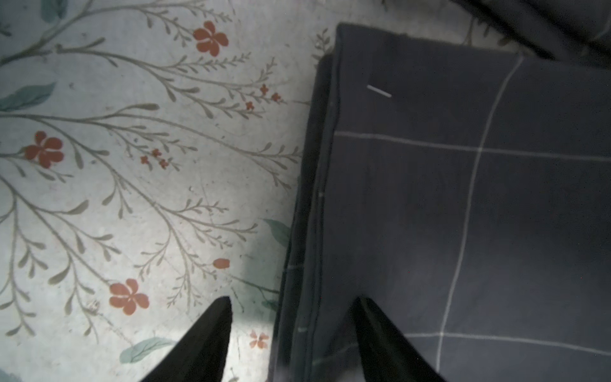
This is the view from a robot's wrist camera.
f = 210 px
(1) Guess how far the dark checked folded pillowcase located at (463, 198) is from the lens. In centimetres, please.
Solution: Close to 9.4 centimetres.
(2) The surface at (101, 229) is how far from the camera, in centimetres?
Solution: It's 10.2 centimetres away.
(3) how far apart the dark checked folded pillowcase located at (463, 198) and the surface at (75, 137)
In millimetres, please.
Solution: About 174 millimetres, straight-line.
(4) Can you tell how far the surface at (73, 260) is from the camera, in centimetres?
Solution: I'd estimate 10.2 centimetres.
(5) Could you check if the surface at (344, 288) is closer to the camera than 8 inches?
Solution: Yes
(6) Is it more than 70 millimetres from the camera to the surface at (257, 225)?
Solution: Yes
